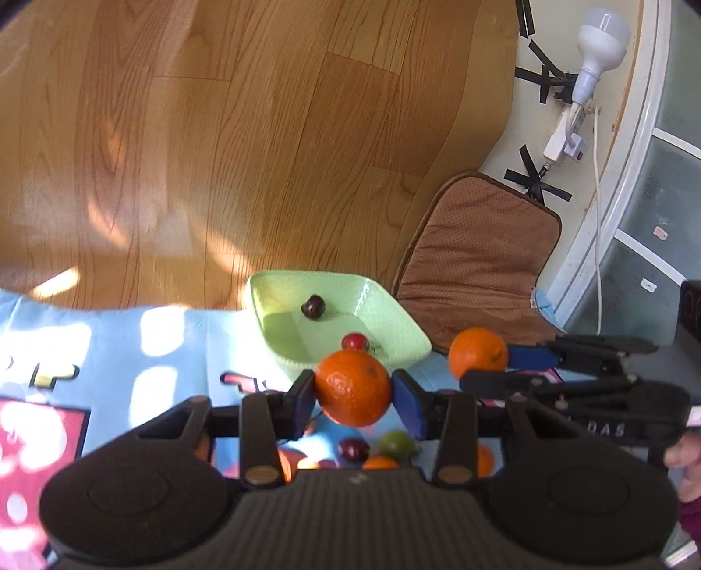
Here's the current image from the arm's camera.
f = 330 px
Depth check: is the green tray located at <402, 326> in front of the blue cloth located at <175, 350> from the camera's point of view?
Nope
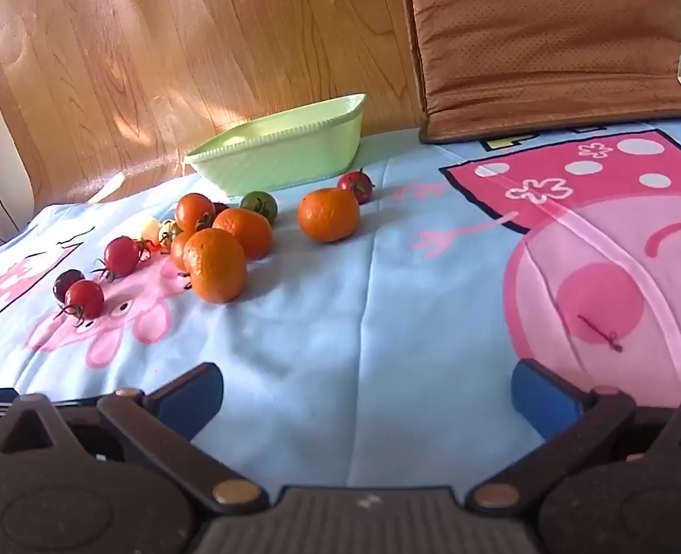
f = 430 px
Depth check: is point <372, 19> in front of the pale green bowl located at <282, 161> from the camera's point of view?
Nope
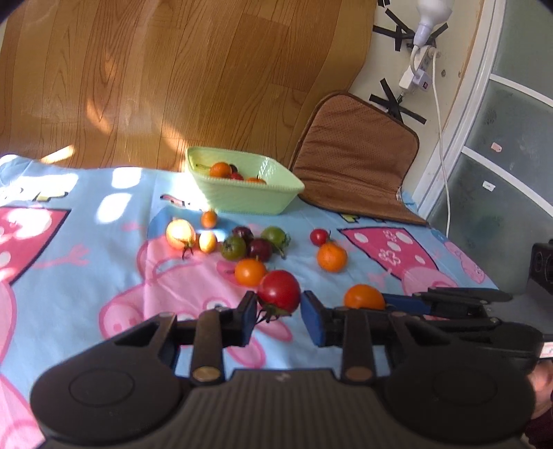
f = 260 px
Depth check: is the blue Peppa Pig cloth located at <103, 259> in front of the wood-pattern sheet located at <173, 69> from the camera's point of view?
Yep
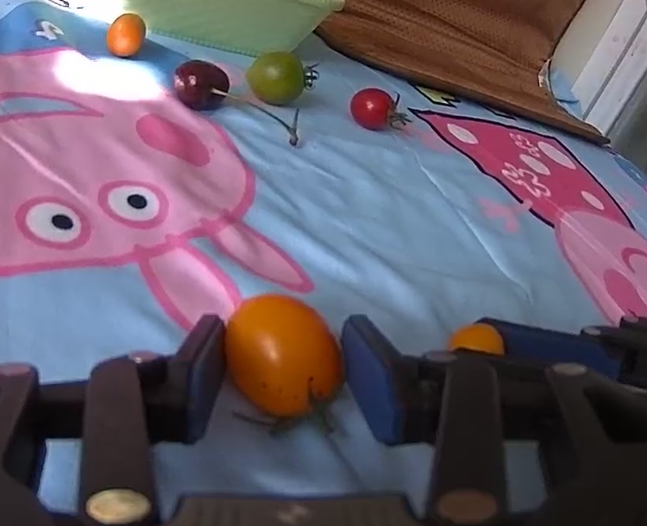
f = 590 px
Depth check: is the cloth located at <398, 220> in front of the orange tomato located at <282, 351> from the camera's point of view?
Nope
